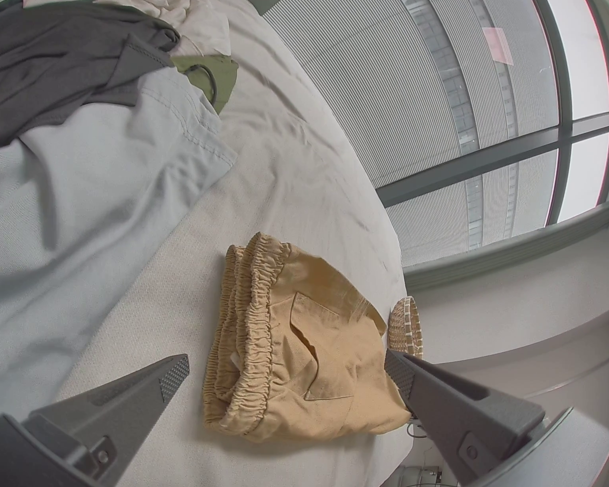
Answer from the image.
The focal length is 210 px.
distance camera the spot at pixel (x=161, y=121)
12.4 cm
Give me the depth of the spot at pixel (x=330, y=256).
38.0 cm
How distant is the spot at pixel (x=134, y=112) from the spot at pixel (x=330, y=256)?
34.7 cm
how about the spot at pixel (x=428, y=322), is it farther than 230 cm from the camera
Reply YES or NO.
NO
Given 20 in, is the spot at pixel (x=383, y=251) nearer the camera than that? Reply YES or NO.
NO
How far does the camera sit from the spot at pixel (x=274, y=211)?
27.2 cm
